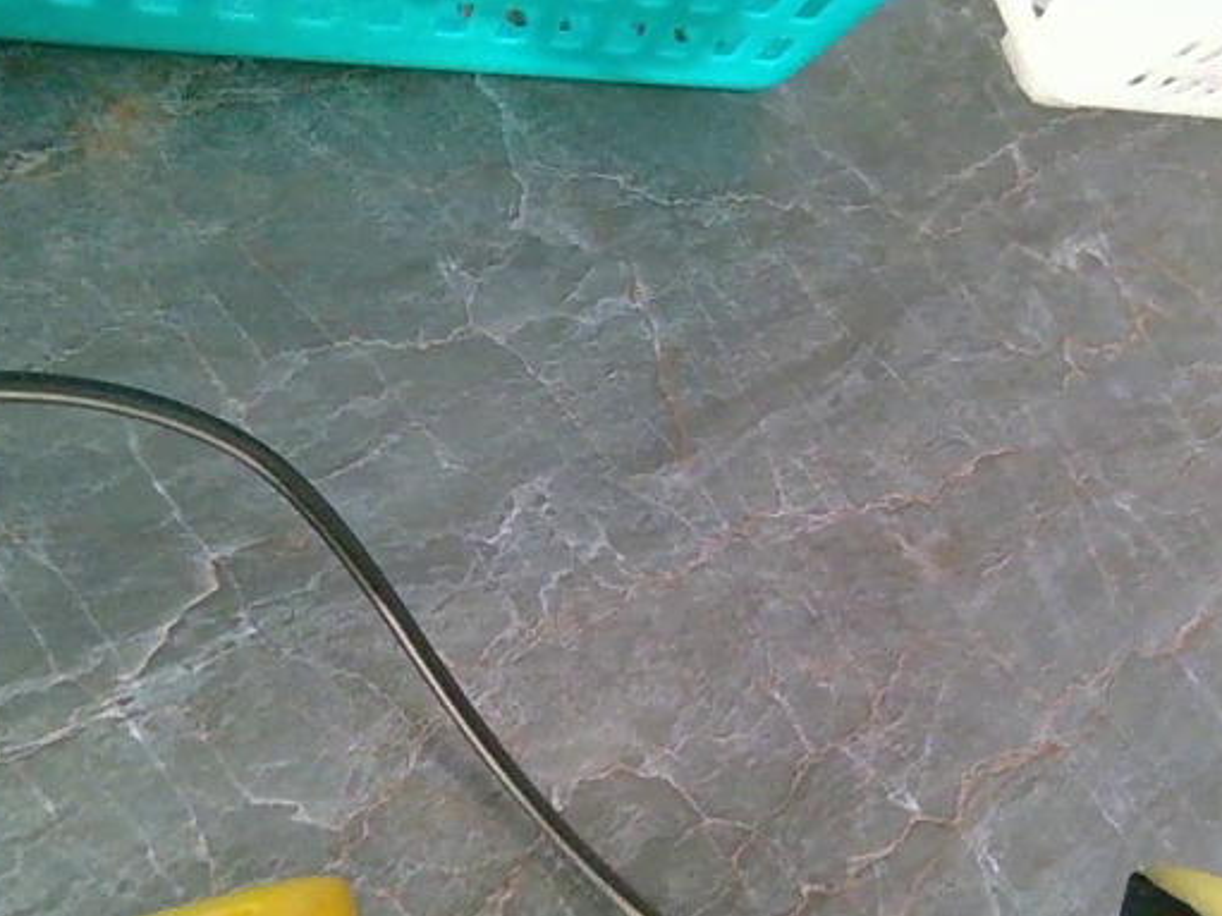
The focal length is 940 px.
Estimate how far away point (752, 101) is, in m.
0.205
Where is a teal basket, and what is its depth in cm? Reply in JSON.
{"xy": [723, 44], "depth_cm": 17.7}
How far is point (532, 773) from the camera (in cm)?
14.0
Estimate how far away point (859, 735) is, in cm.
16.6
